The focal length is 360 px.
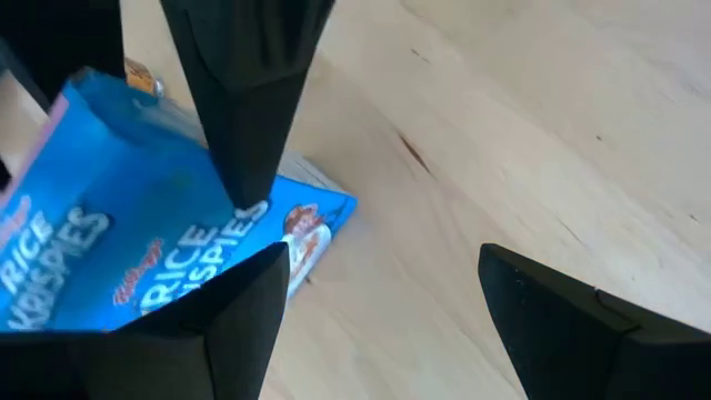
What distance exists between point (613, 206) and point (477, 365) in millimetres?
94

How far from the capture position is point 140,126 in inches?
3.27

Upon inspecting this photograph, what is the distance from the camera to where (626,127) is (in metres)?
0.157

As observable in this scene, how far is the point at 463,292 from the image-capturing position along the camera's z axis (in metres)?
0.173

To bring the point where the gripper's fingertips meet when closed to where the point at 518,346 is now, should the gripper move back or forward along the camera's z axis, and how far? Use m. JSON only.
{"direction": "back", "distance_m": 0.023}

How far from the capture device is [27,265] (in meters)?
0.083

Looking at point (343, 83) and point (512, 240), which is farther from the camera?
point (343, 83)

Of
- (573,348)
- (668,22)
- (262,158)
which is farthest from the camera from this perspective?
(668,22)

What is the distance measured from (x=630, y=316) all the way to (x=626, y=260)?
113 mm

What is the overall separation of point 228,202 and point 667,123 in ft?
0.590

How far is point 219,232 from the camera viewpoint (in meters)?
0.112

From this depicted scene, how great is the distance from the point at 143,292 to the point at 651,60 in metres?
0.216

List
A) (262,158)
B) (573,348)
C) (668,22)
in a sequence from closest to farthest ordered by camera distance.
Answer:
1. (573,348)
2. (262,158)
3. (668,22)

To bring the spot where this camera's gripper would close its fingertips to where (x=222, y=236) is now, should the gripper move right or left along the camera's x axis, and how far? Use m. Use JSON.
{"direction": "left", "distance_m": 0.052}

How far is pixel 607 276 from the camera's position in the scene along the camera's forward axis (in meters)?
0.155

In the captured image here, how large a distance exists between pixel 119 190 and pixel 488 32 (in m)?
0.174

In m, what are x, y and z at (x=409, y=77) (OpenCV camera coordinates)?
(0.029, -0.063, 0.189)

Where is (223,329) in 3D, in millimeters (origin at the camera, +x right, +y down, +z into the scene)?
(-23, 24, 65)

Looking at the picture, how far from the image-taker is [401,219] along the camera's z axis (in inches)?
7.29

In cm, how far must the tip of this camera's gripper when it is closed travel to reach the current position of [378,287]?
8.2

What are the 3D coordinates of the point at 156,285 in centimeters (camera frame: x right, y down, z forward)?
(-5.9, 2.6, 10.6)

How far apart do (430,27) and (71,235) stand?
178mm

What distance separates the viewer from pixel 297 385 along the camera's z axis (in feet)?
0.644

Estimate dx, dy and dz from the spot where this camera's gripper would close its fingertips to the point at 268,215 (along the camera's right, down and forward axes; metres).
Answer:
(-0.041, -0.012, 0.017)

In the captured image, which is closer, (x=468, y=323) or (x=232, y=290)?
(x=232, y=290)

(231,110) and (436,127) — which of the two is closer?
(231,110)

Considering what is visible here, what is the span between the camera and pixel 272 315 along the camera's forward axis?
0.090 m
